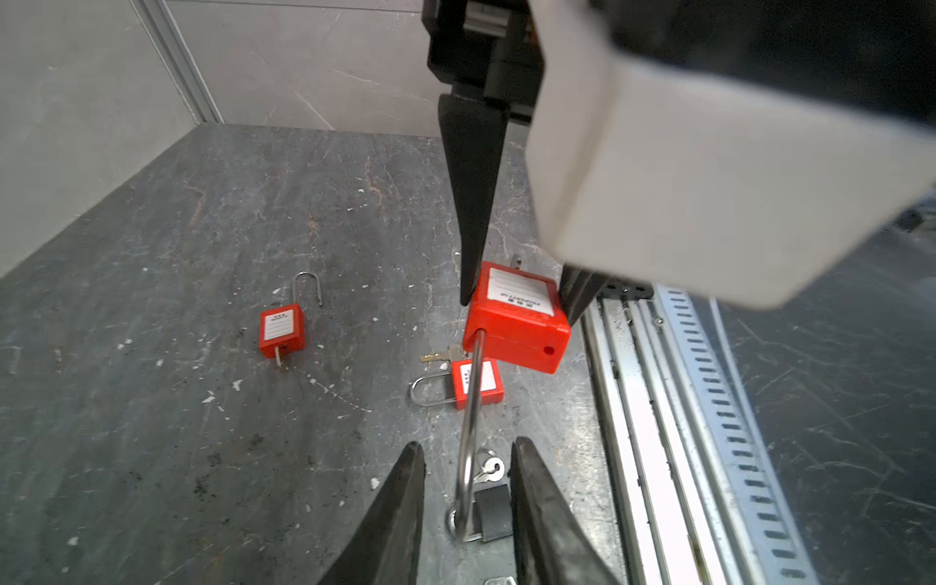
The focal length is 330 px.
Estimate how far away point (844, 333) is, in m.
0.373
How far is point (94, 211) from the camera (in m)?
0.483
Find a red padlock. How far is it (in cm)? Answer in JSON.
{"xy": [515, 307], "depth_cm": 12.6}
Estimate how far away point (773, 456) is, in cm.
29.0
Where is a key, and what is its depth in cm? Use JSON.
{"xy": [450, 352], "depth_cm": 34.8}
